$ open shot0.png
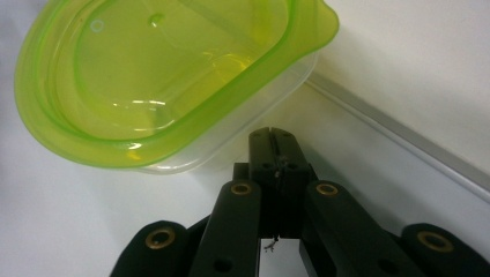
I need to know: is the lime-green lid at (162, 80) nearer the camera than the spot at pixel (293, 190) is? No
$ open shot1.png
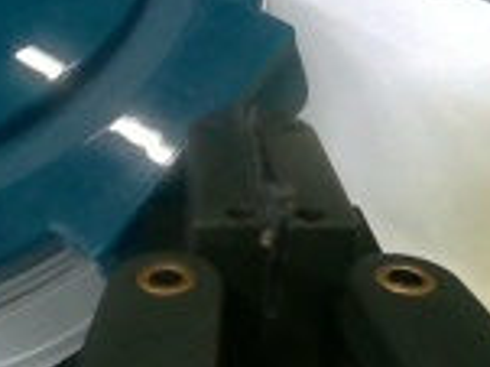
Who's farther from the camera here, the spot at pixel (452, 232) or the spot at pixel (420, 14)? The spot at pixel (420, 14)
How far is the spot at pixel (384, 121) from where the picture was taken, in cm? 18.7 cm
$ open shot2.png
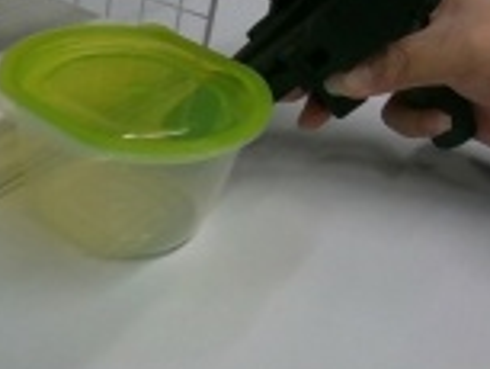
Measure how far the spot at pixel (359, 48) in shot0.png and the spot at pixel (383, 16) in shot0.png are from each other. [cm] 2.2 cm
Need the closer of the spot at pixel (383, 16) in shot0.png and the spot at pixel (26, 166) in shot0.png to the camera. The spot at pixel (383, 16) in shot0.png
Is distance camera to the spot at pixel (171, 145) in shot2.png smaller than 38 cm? Yes
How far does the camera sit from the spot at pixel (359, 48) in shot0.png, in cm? 11.4 cm
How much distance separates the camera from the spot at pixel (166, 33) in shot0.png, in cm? 16.4 cm
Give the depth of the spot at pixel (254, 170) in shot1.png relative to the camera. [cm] 8.9 cm
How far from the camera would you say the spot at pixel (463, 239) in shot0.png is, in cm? 8.7 cm
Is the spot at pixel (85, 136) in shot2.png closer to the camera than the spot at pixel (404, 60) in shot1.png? No
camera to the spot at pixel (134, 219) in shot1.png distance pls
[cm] 9.4 cm
